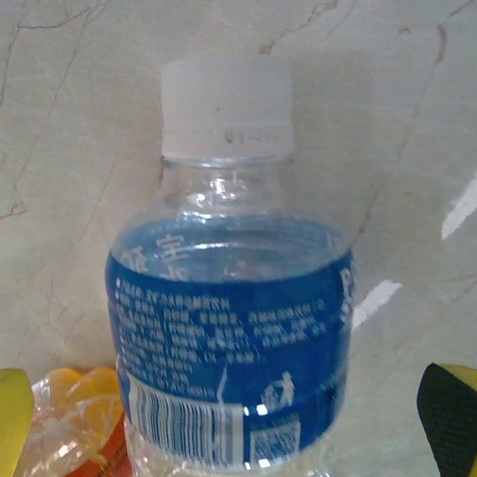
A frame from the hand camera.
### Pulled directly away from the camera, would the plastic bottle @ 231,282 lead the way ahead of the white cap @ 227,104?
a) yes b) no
b

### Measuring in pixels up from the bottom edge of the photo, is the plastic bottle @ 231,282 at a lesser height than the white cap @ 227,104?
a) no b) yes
b

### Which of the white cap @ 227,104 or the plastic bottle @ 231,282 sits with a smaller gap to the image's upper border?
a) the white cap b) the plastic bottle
a

